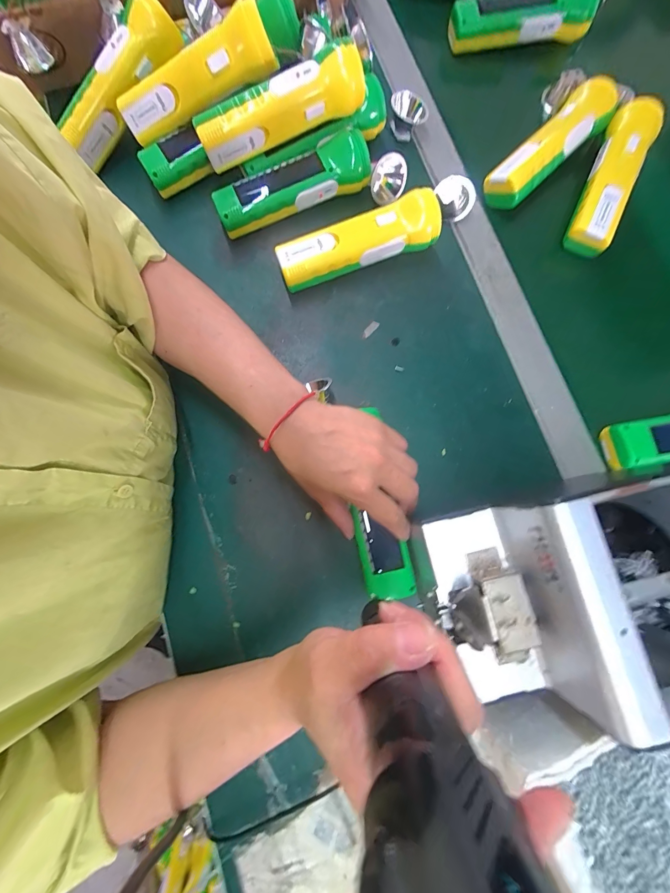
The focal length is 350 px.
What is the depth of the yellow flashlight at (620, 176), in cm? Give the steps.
Edges: (648, 96), (578, 255)
True size ≈ 18.6 cm
Size in pixels = √((648 - 578)² + (255 - 96)²) = 174 px
Depth = focal length × true size / size in pixels = 350 × 18.6 / 174 = 37.4 cm
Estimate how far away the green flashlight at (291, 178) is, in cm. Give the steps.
Edges: (221, 222), (368, 152)
True size ≈ 17.3 cm
Size in pixels = √((368 - 221)² + (222 - 152)²) = 163 px
Depth = focal length × true size / size in pixels = 350 × 17.3 / 163 = 37.1 cm
